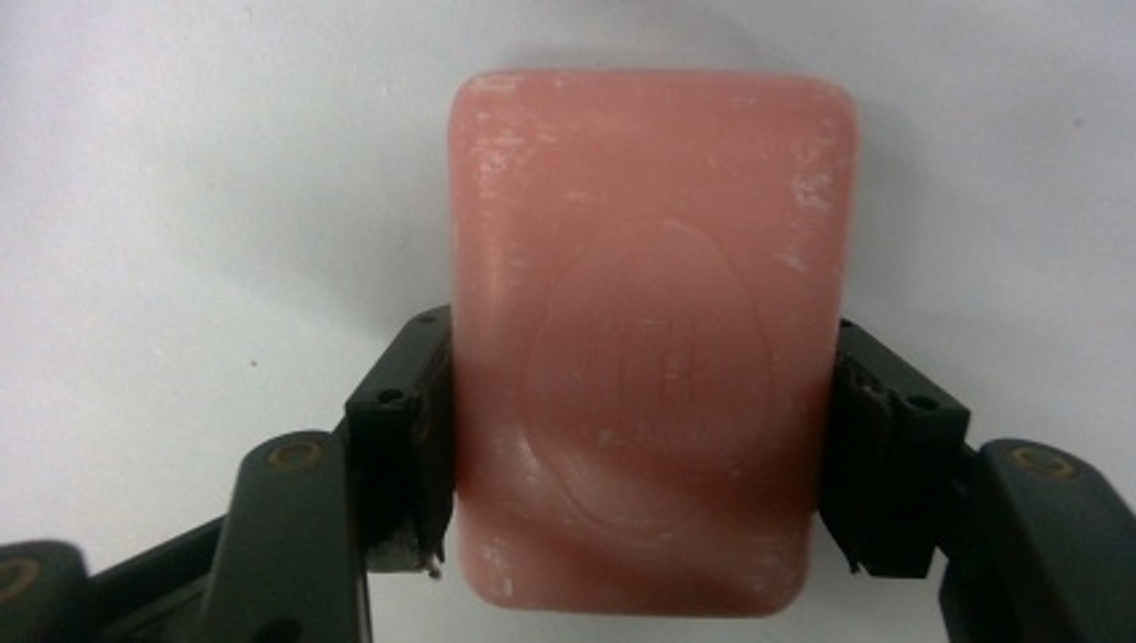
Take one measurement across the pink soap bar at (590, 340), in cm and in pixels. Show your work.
Physical size ≈ 4.6 cm
Edges: (453, 337), (834, 348)
Size in pixels = √((834 − 453)² + (348 − 337)²) = 381 px
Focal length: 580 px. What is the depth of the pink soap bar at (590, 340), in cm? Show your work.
Depth = focal length × physical size ÷ size in pixels = 580 × 4.6 ÷ 381 = 7.0 cm
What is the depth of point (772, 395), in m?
0.069
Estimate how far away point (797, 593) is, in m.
0.077
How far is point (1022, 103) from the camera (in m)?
0.098
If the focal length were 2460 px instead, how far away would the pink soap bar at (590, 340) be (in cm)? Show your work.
Depth = focal length × physical size ÷ size in pixels = 2460 × 4.6 ÷ 381 = 29.7 cm
